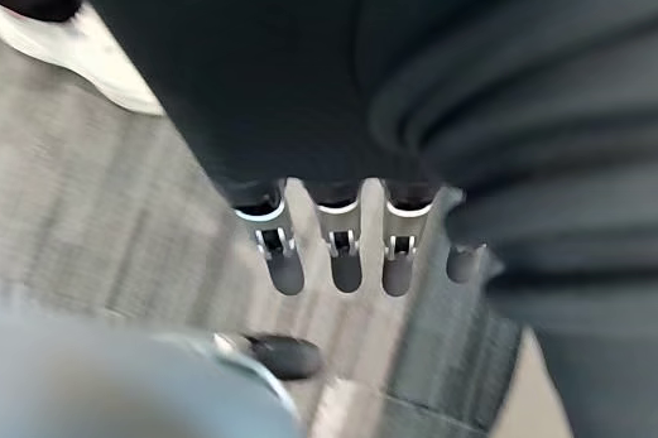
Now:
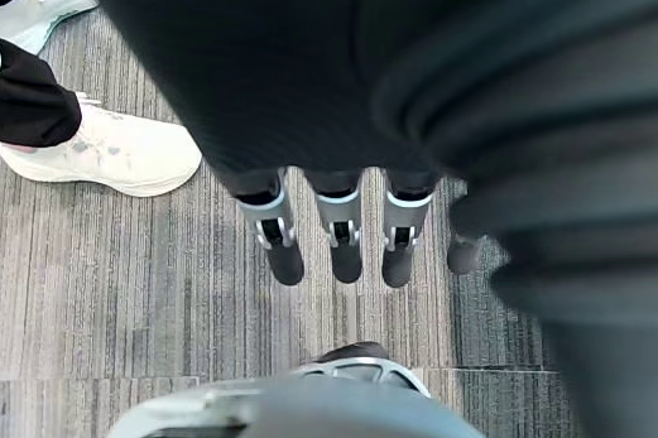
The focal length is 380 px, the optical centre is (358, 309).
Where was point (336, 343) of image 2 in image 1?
[277, 330]
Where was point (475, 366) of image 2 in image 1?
[404, 398]
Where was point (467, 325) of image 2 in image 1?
[411, 355]
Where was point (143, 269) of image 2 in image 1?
[100, 183]
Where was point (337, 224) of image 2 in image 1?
moved
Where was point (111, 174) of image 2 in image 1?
[99, 73]
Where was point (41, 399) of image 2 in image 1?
out of view
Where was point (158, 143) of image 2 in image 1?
hidden
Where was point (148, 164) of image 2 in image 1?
hidden
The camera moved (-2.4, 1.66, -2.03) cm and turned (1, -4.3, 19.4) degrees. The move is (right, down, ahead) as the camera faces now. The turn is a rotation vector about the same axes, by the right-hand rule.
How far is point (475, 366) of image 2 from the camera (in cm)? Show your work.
Same point in image 1: (404, 398)
Lens distortion: small
With the camera's turn undone = (404, 398) rotated by (-1, 4.3, -19.4) degrees = (462, 381)
Parallax in y = 381 - 366 = 15 px
Pixels from centre = 381 - 309 = 72 px
Depth = (focal length * move down - pixels from centre * move ahead) / parallax = (380 * 1.66 - 72 * (-2.03)) / 15 = (630.8 - (-146.16)) / 15 = 776.96 / 15 = 51.8 cm
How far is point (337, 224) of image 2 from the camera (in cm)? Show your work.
Same point in image 1: it moved, so can't triangulate
Depth by eye ≈ 16.0 cm
